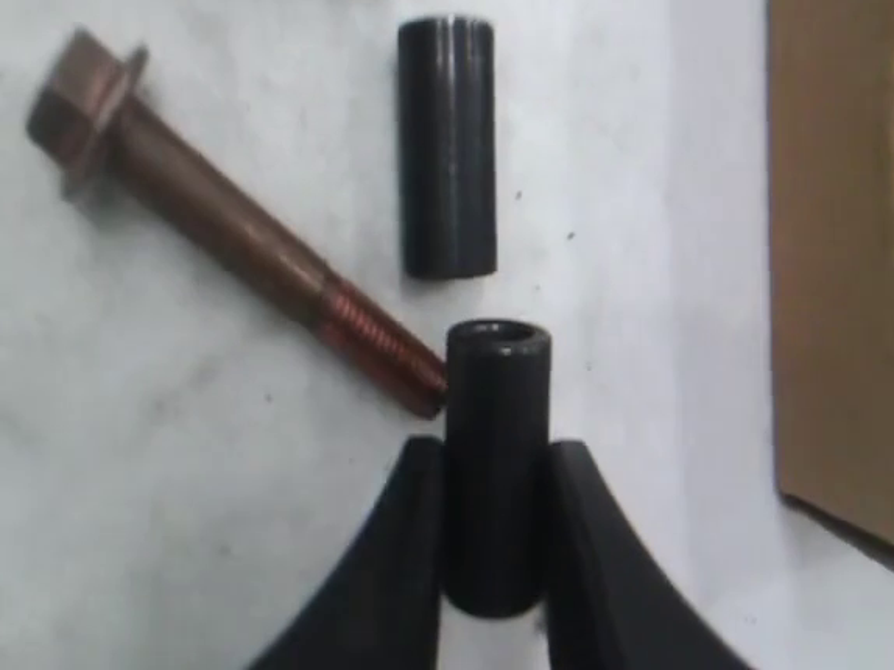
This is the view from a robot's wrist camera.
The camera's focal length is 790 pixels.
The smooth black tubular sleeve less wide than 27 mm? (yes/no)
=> yes
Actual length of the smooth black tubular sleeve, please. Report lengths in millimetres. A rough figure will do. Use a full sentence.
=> Lengthwise, the smooth black tubular sleeve comes in at around 42 mm.
